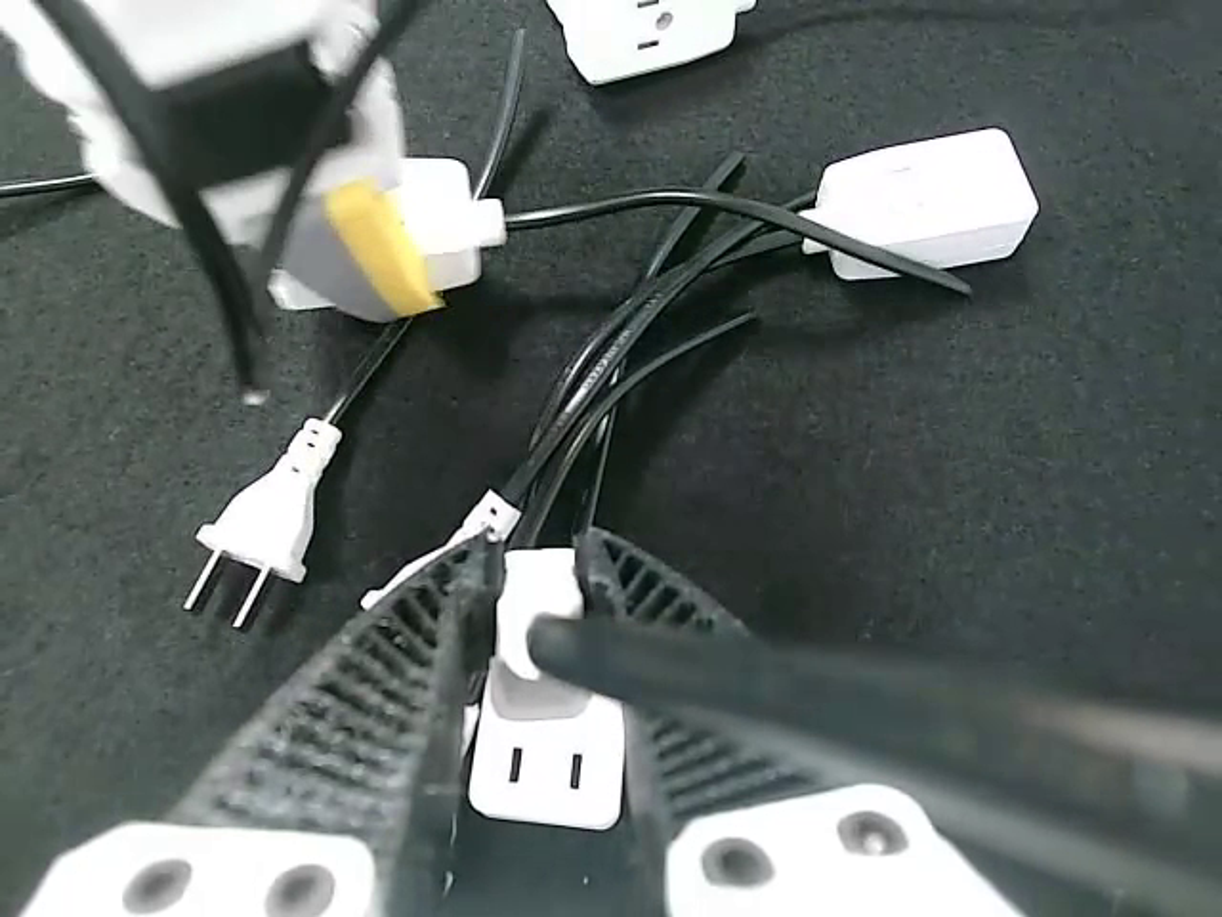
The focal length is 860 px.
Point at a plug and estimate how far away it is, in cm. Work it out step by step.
Position in the image: (264, 526)
Opposite edges: (223, 509), (312, 533)
Size in pixels = √((312 − 223)² + (533 − 509)²) = 92 px
Physical size ≈ 2.0 cm
Depth = focal length × physical size ÷ size in pixels = 860 × 2.0 ÷ 92 = 18.7 cm
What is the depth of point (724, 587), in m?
0.200
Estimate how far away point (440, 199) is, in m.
0.211
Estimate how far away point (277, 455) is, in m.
0.217
